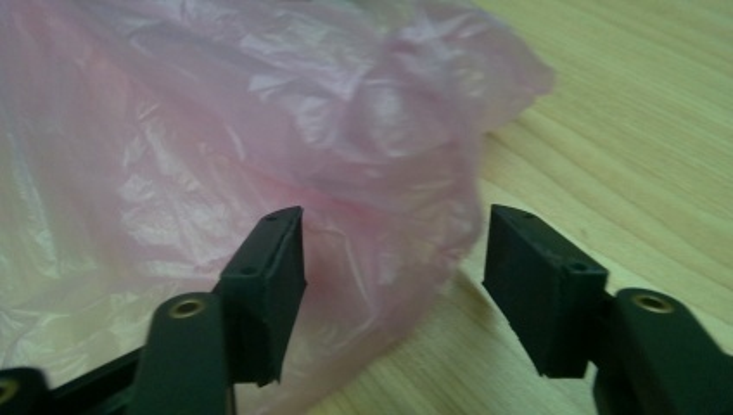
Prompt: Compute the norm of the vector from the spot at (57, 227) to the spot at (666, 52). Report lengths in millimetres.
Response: 240

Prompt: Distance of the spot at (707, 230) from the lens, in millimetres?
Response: 124

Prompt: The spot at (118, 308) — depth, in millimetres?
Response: 88

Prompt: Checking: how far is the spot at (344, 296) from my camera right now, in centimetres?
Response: 9

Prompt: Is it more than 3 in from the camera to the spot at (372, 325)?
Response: yes

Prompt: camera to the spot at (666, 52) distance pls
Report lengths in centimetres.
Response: 17

